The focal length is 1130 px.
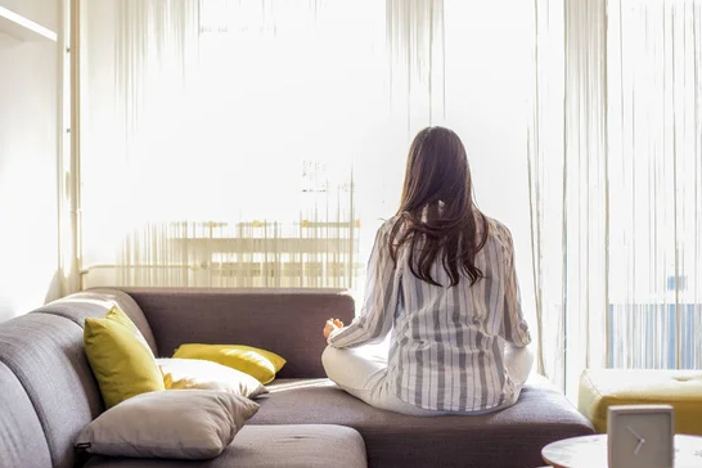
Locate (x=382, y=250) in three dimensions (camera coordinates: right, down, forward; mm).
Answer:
(96, 49, 3443)

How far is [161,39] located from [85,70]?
0.33 metres

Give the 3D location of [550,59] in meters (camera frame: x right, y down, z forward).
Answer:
(0.83, -0.73, 4.68)

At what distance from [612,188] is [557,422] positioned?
170cm

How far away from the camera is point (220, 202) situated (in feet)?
15.2

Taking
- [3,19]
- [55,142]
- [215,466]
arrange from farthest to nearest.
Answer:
[55,142] → [3,19] → [215,466]

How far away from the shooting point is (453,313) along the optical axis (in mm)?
3372

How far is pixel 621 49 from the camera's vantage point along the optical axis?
4701 millimetres

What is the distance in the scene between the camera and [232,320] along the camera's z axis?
13.7ft

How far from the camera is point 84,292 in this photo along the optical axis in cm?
401

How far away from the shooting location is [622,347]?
4.72m

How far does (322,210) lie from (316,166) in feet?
0.59

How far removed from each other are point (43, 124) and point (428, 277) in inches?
62.6

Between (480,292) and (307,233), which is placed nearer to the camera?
(480,292)

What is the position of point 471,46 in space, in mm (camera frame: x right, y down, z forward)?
(498, -776, 4664)

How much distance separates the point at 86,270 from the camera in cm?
453

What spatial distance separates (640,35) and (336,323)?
1839mm

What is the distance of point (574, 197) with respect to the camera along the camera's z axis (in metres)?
4.70

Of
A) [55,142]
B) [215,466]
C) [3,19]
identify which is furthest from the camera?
[55,142]

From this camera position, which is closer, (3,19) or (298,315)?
(3,19)

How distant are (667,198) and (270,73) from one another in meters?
1.74

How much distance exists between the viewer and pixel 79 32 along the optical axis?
441 cm

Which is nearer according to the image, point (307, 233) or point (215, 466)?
point (215, 466)
